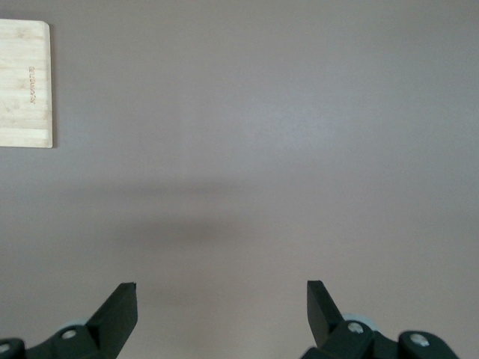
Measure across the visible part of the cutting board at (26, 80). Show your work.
Real size ≈ 24.1 cm
Edge pixels: (26, 20), (26, 146)
Apparent size = 146 - 20 = 126 px
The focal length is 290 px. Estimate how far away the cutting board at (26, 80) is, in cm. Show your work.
Depth = focal length · real size / apparent size = 290 · 24.1 / 126 = 55.5 cm
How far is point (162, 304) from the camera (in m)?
0.624
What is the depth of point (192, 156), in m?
0.591
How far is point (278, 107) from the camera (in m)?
0.578
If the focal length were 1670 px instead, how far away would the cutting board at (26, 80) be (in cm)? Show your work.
Depth = focal length · real size / apparent size = 1670 · 24.1 / 126 = 319.4 cm
